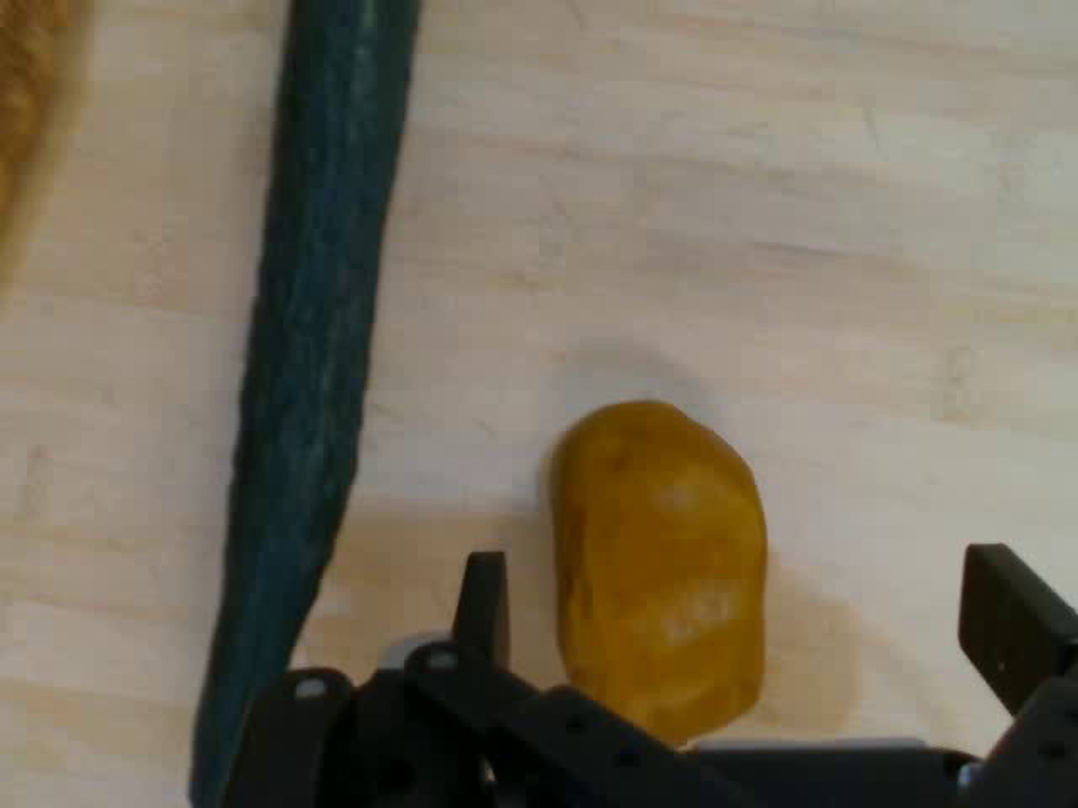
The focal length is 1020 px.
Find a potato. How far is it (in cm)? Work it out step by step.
Position in the image: (661, 534)
Edge pixels: (557, 579), (766, 566)
Size in the image = √((766 − 557)² + (579 − 566)²) = 209 px
Real size ≈ 5.6 cm
Distance from the camera = focal length × real size ÷ size in the image = 1020 × 5.6 ÷ 209 = 27.3 cm
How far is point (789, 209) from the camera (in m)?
0.324
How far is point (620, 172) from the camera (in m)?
0.327
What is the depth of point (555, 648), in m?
0.314
